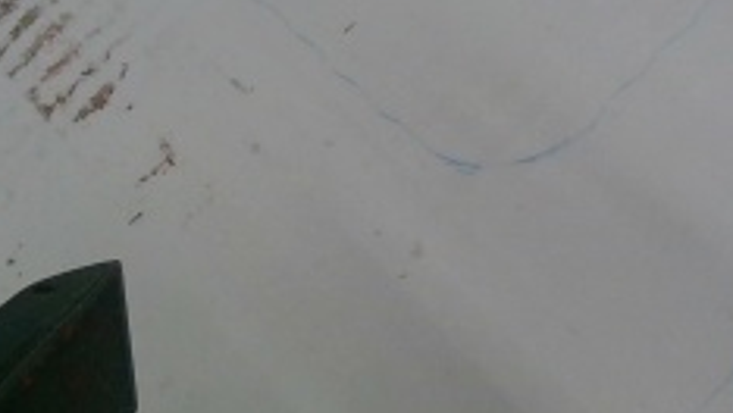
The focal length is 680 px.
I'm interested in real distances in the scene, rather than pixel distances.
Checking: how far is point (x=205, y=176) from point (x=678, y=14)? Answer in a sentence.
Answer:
The estimated distance from point (x=678, y=14) to point (x=205, y=176) is 149 mm.
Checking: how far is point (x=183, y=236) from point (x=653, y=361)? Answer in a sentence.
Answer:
The estimated distance from point (x=653, y=361) to point (x=183, y=236) is 134 mm.
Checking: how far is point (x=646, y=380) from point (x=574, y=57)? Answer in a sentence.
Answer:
The estimated distance from point (x=574, y=57) to point (x=646, y=380) is 95 mm.
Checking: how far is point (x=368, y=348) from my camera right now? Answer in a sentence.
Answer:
Relative to the camera, point (x=368, y=348) sits at a depth of 182 mm.
